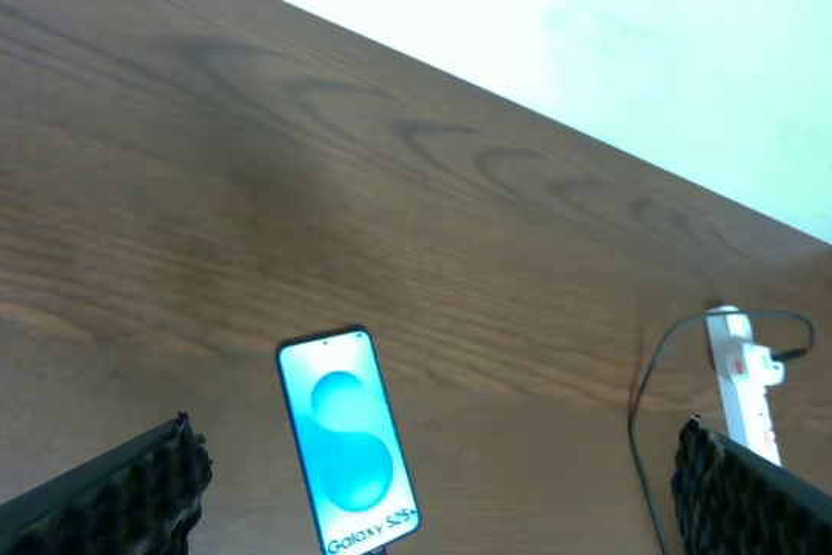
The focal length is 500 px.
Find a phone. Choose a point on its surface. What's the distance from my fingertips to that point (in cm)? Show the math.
Where the fingertips would meet: at (440, 455), depth ≈ 9.5 cm
Phone: at (352, 457), depth ≈ 36.7 cm
Ahead = object depth - fingertip depth = 36.7 - 9.5 = 27.2 cm
Right of the fingertips ≈ -6.8 cm
Down from the fingertips ≈ 9.8 cm
Total distance = √(ahead² + right² + down²) = √(27.2² + (-6.8)² + 9.8²) = 29.7 cm
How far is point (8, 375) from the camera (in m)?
0.294
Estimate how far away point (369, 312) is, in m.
0.422
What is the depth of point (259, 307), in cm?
37.9
